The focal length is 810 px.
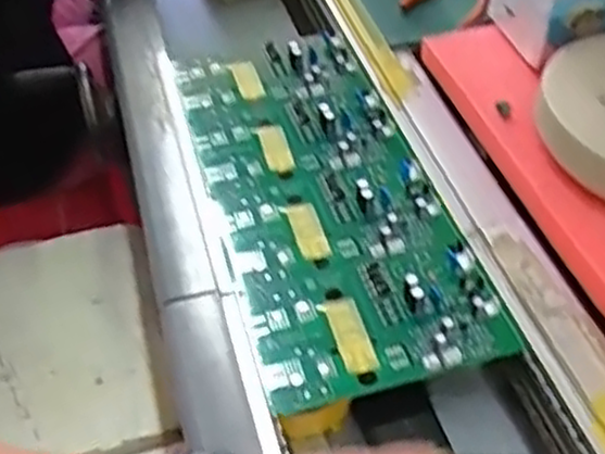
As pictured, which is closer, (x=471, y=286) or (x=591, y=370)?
(x=591, y=370)

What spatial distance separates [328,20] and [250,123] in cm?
17.3

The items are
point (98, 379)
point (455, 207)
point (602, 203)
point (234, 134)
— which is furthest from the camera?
point (98, 379)

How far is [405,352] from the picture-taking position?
499 millimetres

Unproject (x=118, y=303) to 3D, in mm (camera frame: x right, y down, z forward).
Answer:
(-185, 77, 826)

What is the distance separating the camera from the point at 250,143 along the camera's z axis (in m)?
0.650

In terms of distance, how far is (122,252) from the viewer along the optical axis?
0.883m

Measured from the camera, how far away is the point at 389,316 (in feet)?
1.694

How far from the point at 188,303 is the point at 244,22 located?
0.588 meters

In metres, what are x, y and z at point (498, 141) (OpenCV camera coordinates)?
(0.143, -0.062, 0.585)

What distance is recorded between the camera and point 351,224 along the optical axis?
22.90 inches

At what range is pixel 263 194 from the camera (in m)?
0.607

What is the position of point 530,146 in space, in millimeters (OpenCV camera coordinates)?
(164, -58, 574)

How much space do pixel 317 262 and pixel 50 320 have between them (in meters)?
0.383

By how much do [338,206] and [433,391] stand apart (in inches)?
5.90

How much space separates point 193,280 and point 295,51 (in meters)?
0.275

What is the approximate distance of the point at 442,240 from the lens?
563mm

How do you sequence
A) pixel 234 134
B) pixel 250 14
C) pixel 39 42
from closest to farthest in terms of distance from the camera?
pixel 234 134, pixel 250 14, pixel 39 42

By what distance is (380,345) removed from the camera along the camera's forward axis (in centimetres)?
50.1

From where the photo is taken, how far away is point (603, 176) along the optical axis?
0.525m

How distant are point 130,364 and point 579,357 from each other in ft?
1.492

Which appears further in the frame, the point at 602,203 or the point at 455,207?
the point at 455,207

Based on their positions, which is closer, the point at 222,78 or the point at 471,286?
the point at 471,286
